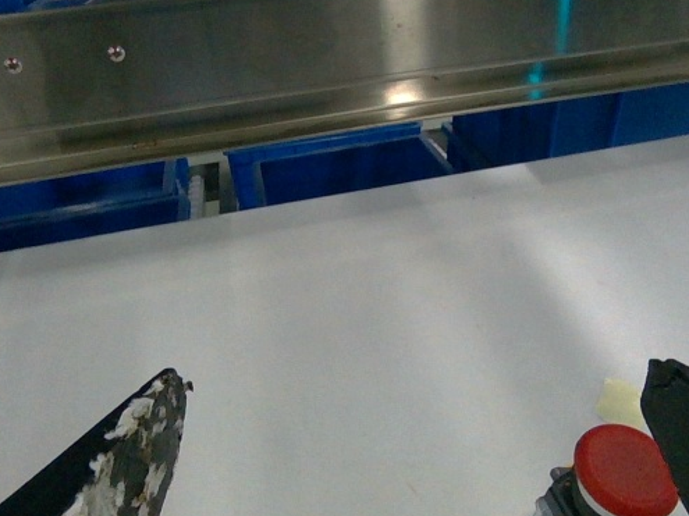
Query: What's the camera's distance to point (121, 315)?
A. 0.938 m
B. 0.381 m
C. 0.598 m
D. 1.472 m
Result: B
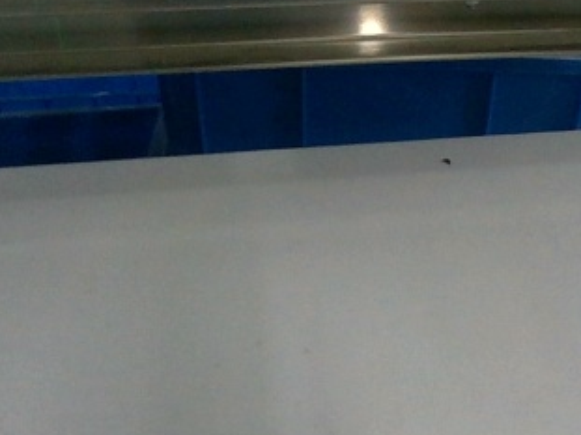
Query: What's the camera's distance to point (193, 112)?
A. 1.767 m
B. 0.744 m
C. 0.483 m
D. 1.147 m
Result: B
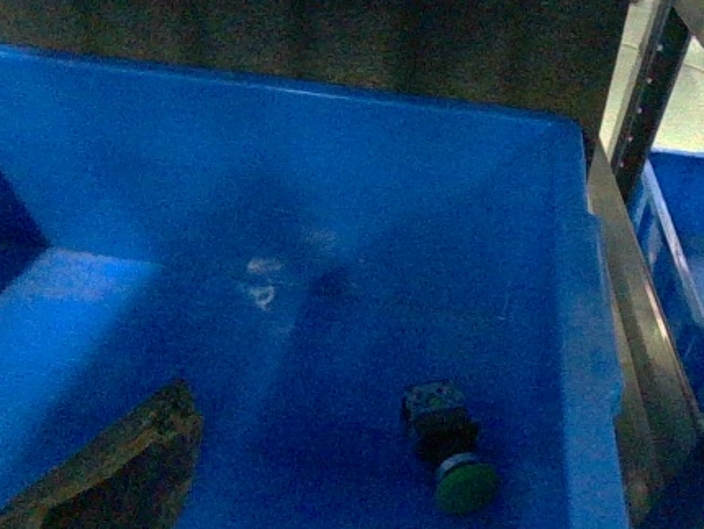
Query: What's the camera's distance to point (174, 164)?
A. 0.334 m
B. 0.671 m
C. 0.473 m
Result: C
